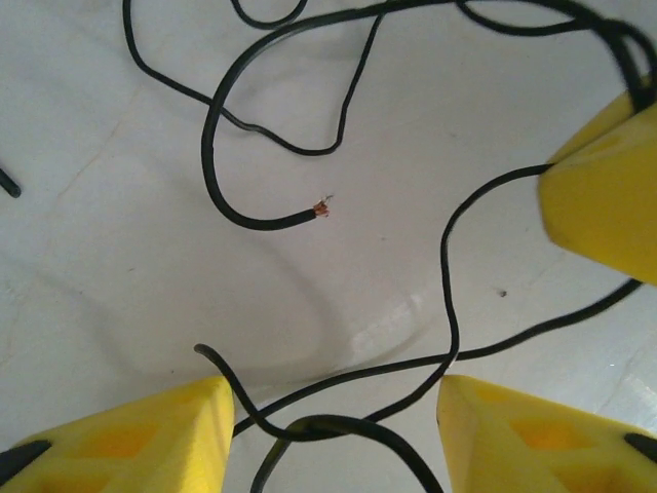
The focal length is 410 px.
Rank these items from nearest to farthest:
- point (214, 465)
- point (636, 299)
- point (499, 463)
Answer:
point (499, 463) → point (214, 465) → point (636, 299)

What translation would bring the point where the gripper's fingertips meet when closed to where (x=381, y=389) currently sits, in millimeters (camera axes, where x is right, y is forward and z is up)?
(16, 39, -13)

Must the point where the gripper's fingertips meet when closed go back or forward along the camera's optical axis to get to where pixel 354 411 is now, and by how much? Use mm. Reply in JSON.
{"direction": "forward", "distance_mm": 37}

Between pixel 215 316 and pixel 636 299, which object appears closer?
pixel 215 316

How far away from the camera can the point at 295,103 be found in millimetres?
118

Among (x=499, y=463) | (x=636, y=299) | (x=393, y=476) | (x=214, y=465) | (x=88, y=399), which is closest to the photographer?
(x=499, y=463)

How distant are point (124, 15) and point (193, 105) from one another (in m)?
0.027

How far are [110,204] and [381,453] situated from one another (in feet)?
0.372

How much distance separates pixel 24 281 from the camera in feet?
0.328

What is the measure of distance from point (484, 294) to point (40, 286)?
0.135 metres

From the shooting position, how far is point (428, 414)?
13.9 cm

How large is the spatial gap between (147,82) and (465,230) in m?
0.108

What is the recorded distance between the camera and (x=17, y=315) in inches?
3.93

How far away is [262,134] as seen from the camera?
11.6cm

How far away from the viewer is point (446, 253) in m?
0.137

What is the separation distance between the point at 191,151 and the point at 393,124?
6.2 centimetres

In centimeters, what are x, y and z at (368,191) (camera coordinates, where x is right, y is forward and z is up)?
(1.2, 12.7, 1.7)

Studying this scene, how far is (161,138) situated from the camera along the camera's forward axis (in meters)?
0.108

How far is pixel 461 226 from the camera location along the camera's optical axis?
139 mm

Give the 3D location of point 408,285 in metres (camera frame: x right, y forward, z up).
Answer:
(0.026, 0.134, -0.013)

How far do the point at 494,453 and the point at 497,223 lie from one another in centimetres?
9.6

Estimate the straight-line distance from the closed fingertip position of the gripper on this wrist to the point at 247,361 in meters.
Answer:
0.036

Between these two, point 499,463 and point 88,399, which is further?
point 88,399

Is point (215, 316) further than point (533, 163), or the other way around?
point (533, 163)

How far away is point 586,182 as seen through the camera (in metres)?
0.069

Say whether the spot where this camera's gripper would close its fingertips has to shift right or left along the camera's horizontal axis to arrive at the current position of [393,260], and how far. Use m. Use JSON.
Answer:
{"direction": "right", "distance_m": 0.019}

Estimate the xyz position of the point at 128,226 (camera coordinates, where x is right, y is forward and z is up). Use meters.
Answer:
(-0.053, 0.106, 0.005)
